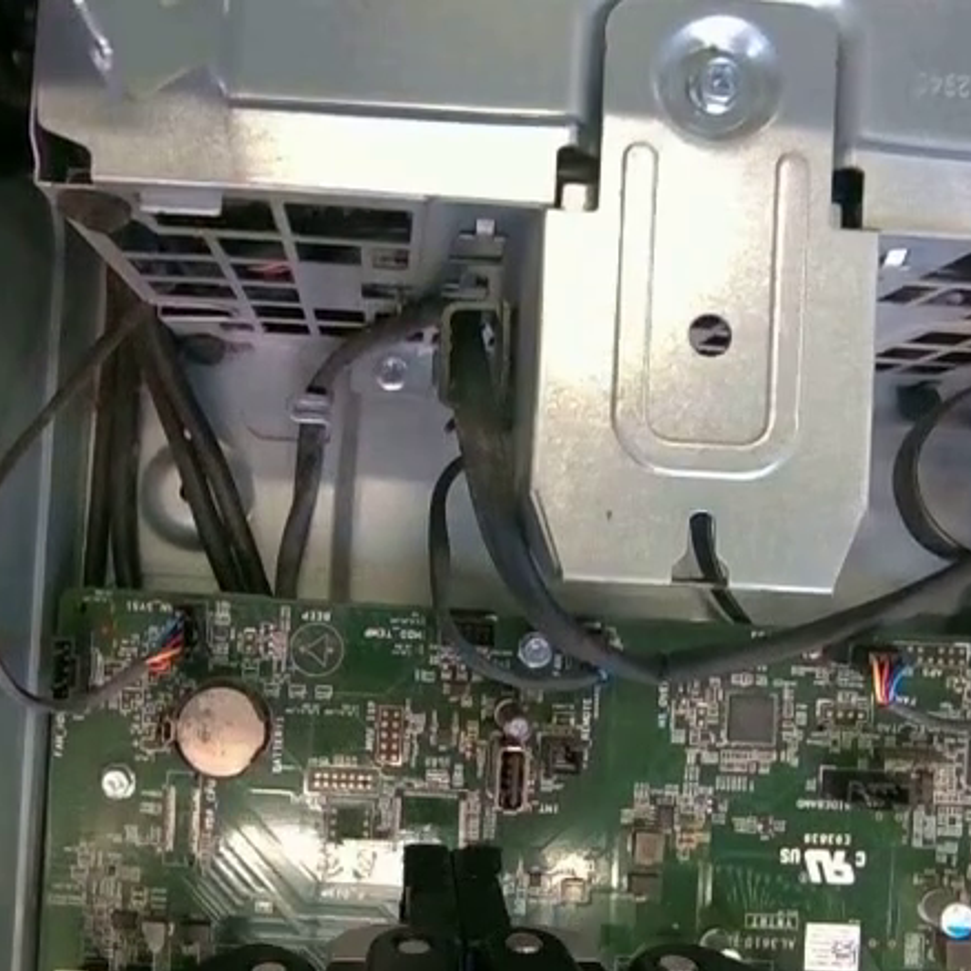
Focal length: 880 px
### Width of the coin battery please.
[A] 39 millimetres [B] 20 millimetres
B

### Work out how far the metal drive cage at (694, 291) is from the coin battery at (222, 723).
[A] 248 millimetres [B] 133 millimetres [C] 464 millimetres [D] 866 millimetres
B

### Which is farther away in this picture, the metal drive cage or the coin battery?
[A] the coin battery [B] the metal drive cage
A

